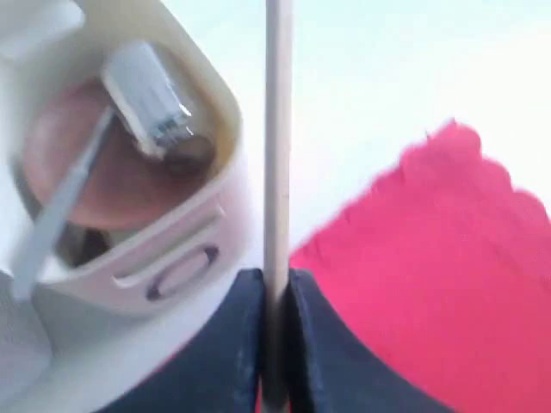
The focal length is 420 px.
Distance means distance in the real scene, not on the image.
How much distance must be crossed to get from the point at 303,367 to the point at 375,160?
13.90 inches

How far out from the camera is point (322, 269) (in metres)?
0.354

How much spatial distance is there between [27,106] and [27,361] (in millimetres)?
228

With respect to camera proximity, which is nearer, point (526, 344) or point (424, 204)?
point (526, 344)

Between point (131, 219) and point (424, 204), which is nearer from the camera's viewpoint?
point (131, 219)

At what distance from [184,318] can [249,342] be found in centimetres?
29.6

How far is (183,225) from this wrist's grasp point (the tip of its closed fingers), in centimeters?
14.7

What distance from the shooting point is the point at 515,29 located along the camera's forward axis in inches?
18.36

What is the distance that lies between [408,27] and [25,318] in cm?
47.5

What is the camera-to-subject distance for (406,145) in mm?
412

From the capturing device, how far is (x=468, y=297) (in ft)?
1.126

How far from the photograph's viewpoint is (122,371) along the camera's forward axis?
33.9cm

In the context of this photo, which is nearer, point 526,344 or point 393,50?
point 526,344

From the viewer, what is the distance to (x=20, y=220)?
30.5 centimetres

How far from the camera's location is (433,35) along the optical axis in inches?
18.63

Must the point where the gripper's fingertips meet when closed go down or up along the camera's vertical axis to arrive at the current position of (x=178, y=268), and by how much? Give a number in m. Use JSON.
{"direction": "down", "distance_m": 0.027}

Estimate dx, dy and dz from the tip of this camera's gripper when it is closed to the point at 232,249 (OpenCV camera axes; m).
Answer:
(-0.036, 0.020, 0.228)

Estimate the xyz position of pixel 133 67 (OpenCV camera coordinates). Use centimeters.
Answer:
(-10.5, -9.0, 31.9)

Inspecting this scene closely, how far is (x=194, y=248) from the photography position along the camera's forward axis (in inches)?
11.55

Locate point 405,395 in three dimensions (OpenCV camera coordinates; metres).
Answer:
(0.020, 0.031, 0.064)

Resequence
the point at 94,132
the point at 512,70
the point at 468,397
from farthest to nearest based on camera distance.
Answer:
1. the point at 512,70
2. the point at 94,132
3. the point at 468,397

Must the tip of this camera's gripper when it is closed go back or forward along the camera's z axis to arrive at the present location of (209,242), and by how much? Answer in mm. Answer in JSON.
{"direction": "forward", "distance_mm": 183}

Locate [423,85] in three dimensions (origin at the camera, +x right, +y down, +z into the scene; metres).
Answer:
(0.155, -0.106, 0.444)

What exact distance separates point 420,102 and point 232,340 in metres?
0.406

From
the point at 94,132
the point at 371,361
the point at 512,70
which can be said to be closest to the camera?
the point at 371,361

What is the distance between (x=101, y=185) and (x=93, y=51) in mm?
155

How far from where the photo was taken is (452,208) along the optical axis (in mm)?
373
